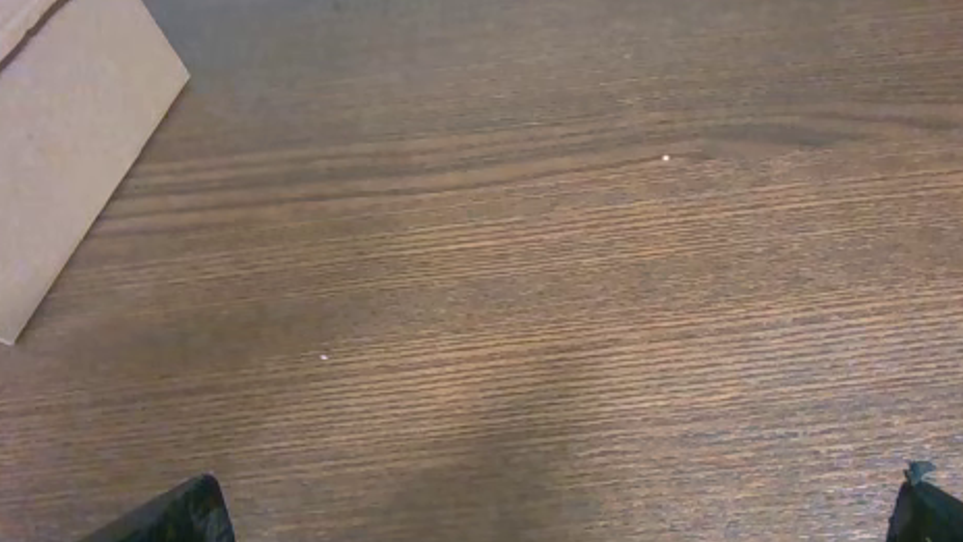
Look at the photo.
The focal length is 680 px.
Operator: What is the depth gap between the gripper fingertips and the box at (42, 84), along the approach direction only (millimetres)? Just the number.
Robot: 158
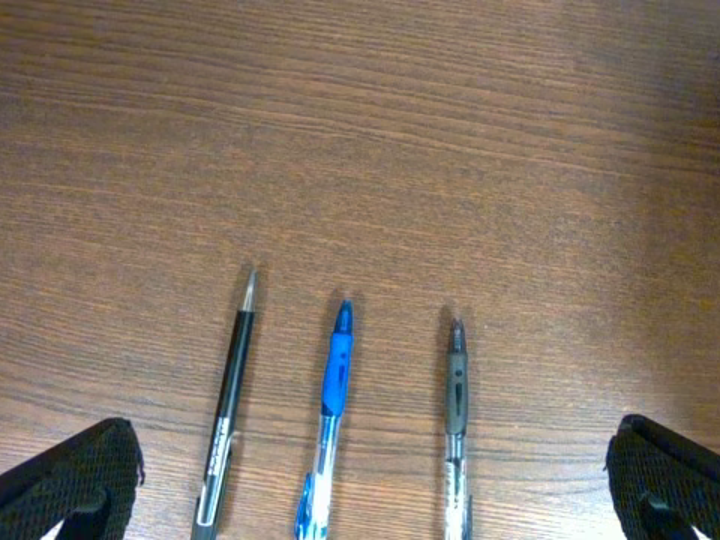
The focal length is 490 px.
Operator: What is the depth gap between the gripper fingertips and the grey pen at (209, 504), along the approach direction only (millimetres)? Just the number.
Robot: 94
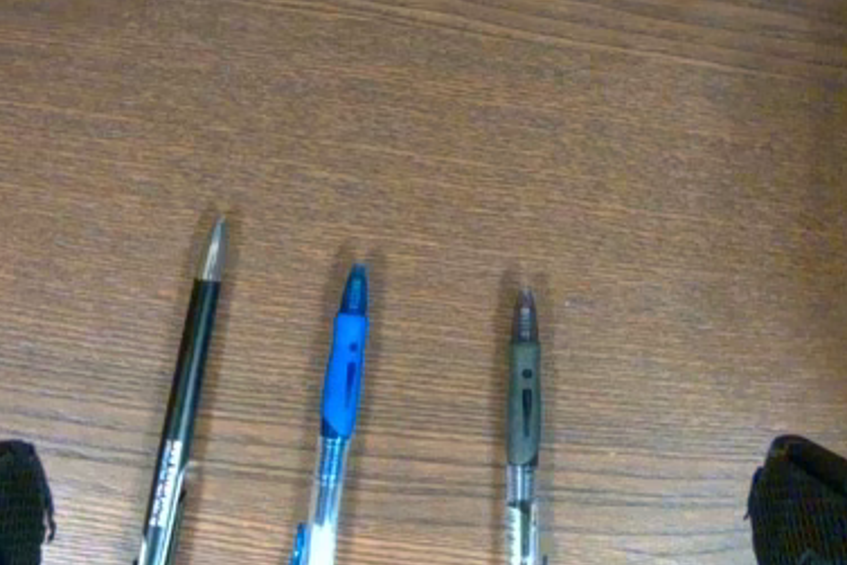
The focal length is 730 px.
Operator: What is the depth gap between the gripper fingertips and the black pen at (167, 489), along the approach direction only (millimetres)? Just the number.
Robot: 106
